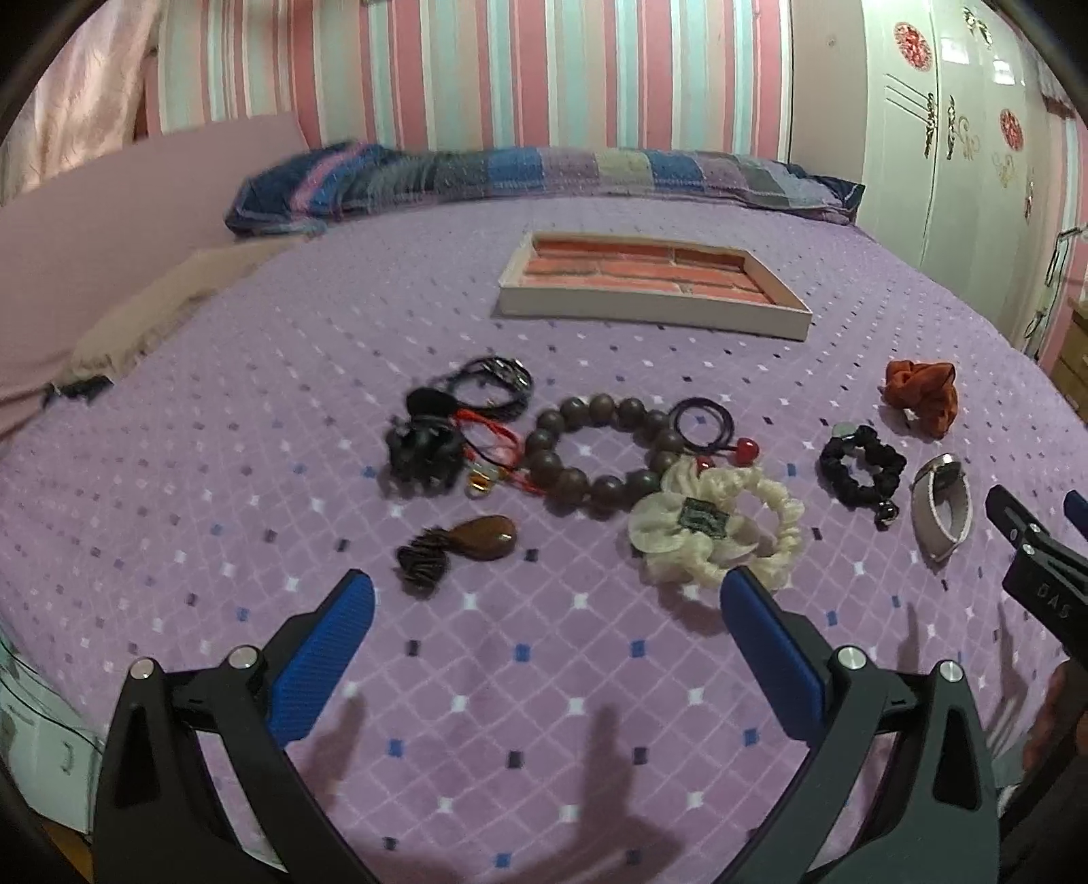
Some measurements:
(1) If this photo were mirrored horizontally, which would appear on the right, the brown pendant or the cream scrunchie?
Solution: the brown pendant
(2) The brown pendant is smaller than the cream scrunchie in real life: false or true?
Solution: true
(3) Suppose the brown pendant is centered in the frame; which way should the camera turn to center the cream scrunchie instead, right or left?
Solution: right
(4) A snug case is made for the brown pendant and another for the cream scrunchie. Which case should the gripper reach for to store the brown pendant, the smaller box or the bigger box?
Solution: the smaller box
